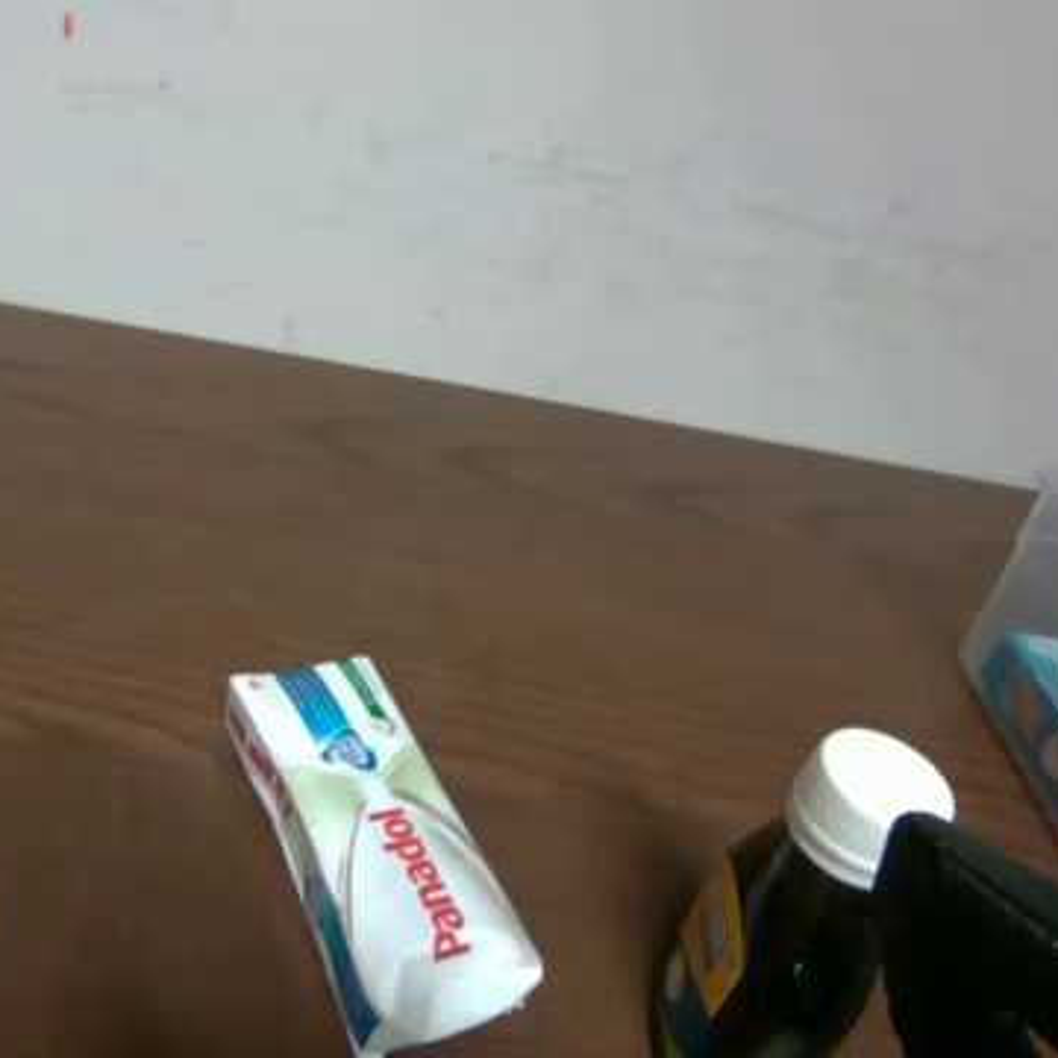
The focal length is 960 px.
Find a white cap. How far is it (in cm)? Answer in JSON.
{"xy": [871, 794], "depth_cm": 20.4}
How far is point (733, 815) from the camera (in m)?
0.346
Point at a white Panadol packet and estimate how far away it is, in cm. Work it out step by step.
Location: (383, 862)
Endpoints: (293, 876), (457, 811)
Apparent size = √((457 - 293)² + (876 - 811)²) = 176 px
Physical size ≈ 5.1 cm
Distance = focal length · physical size / apparent size = 960 · 5.1 / 176 = 27.8 cm
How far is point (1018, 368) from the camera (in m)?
0.598
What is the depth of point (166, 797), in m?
0.308
